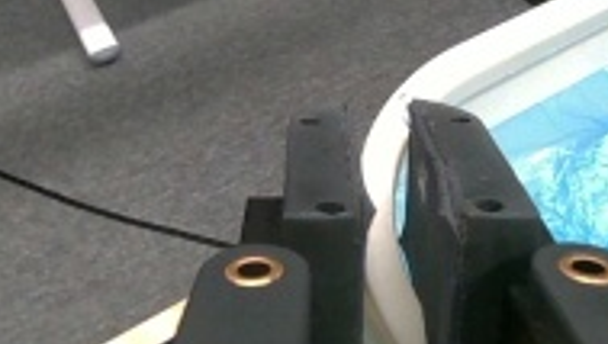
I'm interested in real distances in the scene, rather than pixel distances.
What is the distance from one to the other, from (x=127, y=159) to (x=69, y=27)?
1.453 feet

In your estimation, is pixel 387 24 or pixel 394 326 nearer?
pixel 394 326

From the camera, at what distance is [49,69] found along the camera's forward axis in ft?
4.946

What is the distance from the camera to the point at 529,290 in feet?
0.240

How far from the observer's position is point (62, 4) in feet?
5.367

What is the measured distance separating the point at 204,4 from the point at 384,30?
425mm

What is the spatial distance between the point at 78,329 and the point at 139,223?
0.686 ft

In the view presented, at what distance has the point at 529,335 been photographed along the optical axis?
7.2cm

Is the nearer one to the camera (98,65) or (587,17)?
(587,17)

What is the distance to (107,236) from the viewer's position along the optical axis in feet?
4.058

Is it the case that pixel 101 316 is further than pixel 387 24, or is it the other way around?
pixel 387 24

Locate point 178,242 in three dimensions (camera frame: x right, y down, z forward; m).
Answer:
(-0.217, 0.120, 1.221)

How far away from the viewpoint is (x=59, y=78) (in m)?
1.487

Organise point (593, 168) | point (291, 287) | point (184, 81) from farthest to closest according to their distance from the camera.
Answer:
point (184, 81)
point (593, 168)
point (291, 287)

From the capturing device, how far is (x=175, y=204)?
1.271 m

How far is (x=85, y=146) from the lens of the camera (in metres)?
1.366

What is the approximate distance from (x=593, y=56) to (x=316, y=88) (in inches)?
50.08

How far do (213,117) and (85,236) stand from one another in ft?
1.106

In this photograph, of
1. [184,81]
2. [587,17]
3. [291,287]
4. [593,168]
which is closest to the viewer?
[291,287]

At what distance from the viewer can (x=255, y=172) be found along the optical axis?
4.273ft

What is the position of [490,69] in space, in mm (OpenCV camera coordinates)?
(36, -20, 134)

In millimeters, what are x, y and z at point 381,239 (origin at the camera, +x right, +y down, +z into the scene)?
(11, 9, 98)

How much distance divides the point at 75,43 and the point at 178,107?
0.336m
